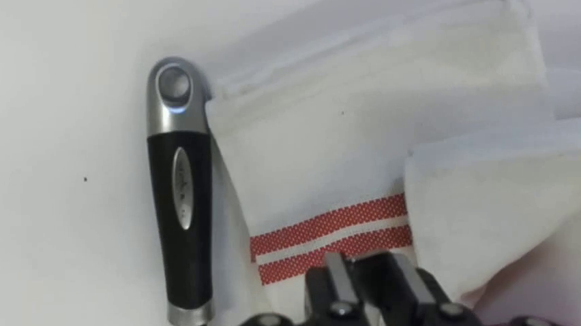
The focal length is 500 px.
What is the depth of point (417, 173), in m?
0.196
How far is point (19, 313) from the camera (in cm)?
28.8
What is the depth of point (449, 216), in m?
0.205
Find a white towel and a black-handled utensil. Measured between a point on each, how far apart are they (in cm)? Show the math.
White towel: pixel (382, 129), depth ~ 21.1 cm
Black-handled utensil: pixel (185, 212), depth ~ 23.2 cm
Gap in the image plane ~ 9.3 cm
Depth gap = 23.2 - 21.1 = 2.1 cm
Straight-line distance = sqrt(gap in the image plane**2 + depth gap**2) = sqrt(9.3**2 + 2.1**2) = 9.5 cm
